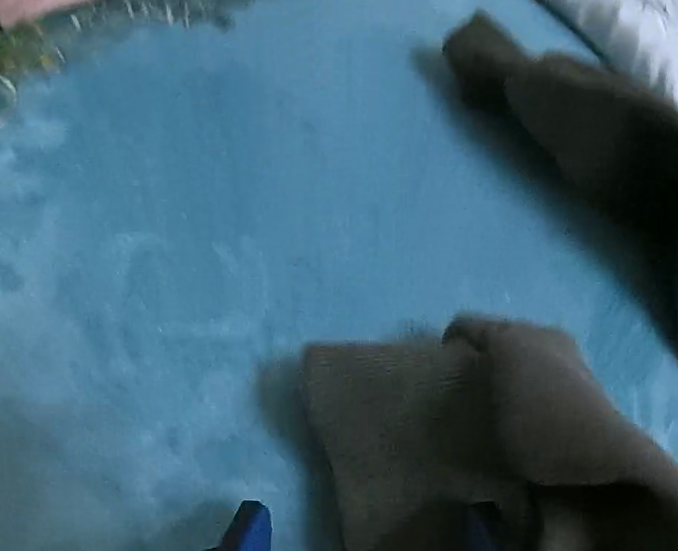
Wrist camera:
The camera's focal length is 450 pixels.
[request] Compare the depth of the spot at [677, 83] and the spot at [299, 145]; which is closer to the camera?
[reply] The spot at [299, 145]
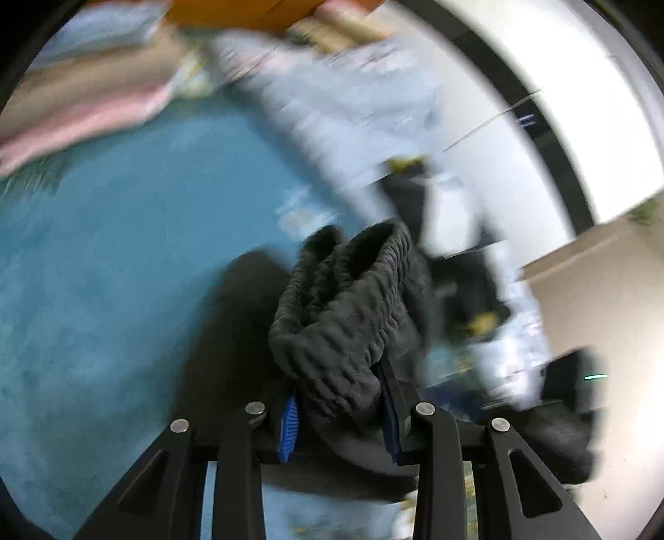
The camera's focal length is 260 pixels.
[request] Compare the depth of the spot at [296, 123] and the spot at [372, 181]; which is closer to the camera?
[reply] The spot at [296, 123]
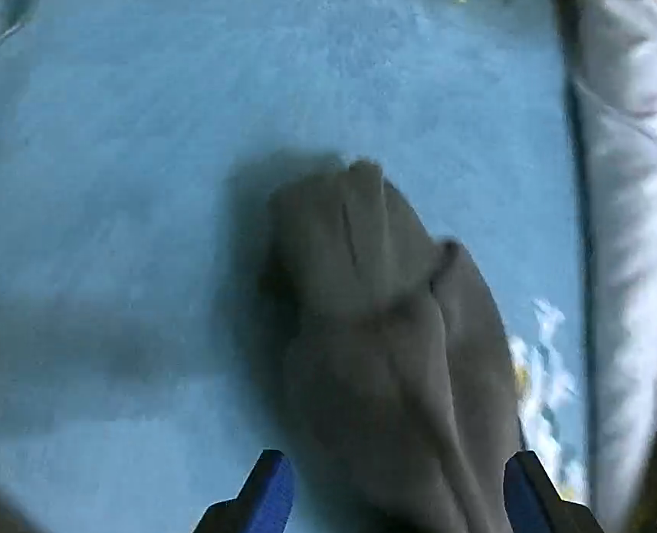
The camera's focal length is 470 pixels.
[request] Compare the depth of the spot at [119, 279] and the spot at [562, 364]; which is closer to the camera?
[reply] The spot at [119, 279]
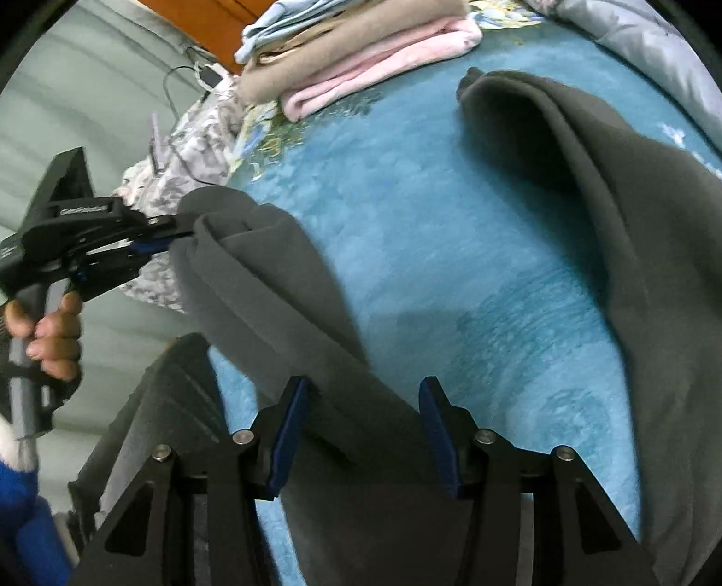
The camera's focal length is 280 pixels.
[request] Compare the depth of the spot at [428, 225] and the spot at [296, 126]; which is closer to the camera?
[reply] The spot at [428, 225]
